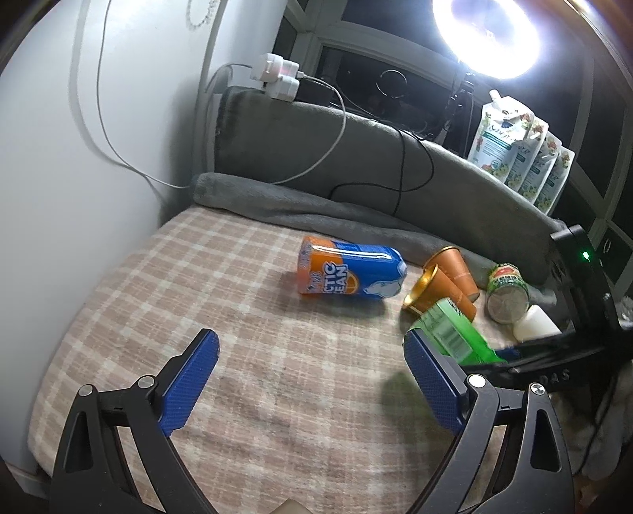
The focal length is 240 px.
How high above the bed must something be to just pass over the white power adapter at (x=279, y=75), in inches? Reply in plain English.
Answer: Its top is 10.3 inches up.
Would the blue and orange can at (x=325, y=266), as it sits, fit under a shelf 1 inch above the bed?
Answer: No
